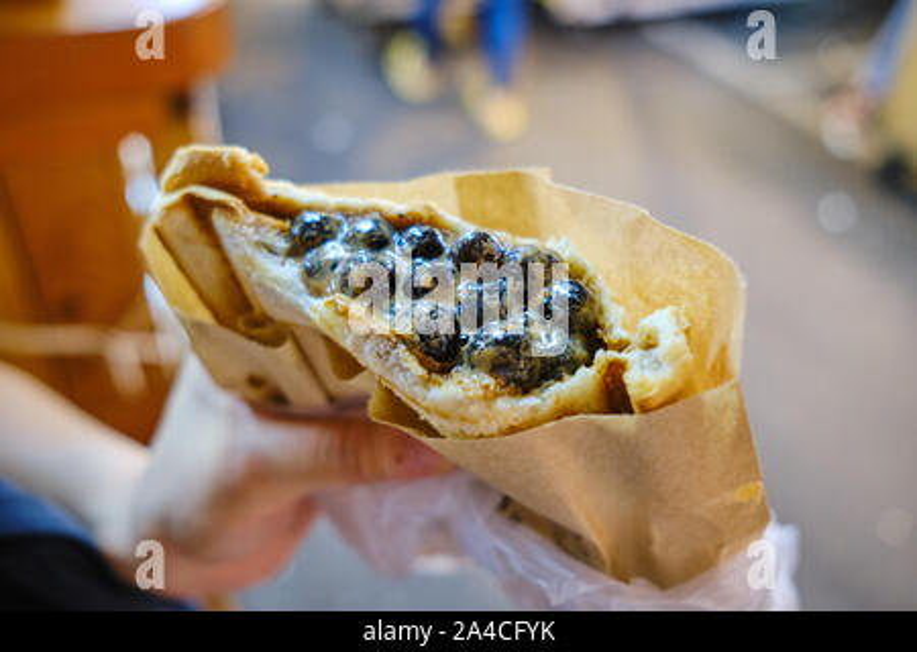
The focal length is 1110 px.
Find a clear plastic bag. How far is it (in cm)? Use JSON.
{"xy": [536, 559], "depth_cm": 25.1}
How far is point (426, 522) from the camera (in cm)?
28.1
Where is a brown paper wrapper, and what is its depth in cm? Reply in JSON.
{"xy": [577, 459], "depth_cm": 21.4}
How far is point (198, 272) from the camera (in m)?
0.249
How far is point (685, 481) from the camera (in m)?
0.215
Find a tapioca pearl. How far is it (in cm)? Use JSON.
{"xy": [312, 231], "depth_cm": 23.4}
